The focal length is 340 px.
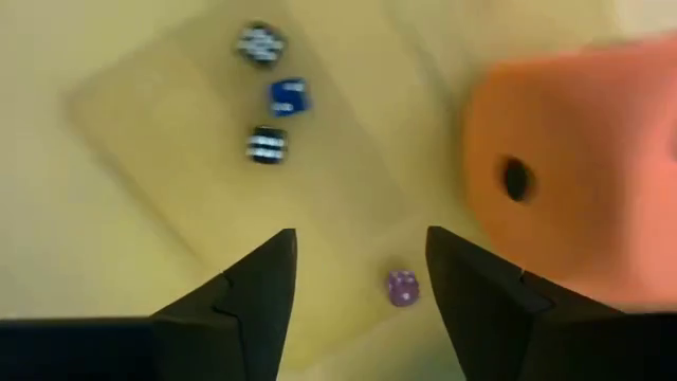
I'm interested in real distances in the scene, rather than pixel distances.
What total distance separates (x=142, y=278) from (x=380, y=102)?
0.435ft

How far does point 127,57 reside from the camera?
0.13 meters

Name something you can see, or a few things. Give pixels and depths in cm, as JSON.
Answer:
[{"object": "tray floor", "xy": [286, 95], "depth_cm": 13.5}]

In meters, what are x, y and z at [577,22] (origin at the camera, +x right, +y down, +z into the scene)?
(0.111, -0.077, 0.158)

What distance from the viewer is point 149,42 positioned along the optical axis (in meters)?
0.13

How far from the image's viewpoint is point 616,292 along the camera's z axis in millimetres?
104

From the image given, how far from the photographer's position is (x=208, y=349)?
47mm

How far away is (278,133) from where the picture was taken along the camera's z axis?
138mm

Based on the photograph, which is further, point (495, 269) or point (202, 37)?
point (202, 37)

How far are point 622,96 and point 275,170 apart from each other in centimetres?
12.1

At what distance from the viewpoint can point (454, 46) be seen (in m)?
0.15

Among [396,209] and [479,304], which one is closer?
[479,304]

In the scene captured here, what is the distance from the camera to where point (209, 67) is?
0.14m

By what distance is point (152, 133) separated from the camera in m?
0.14

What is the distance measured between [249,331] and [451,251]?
5.7 cm

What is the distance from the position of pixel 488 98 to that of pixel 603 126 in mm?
49

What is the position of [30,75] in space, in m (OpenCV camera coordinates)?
(-0.114, -0.042, 0.127)

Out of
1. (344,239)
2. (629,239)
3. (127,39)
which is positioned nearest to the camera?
(629,239)
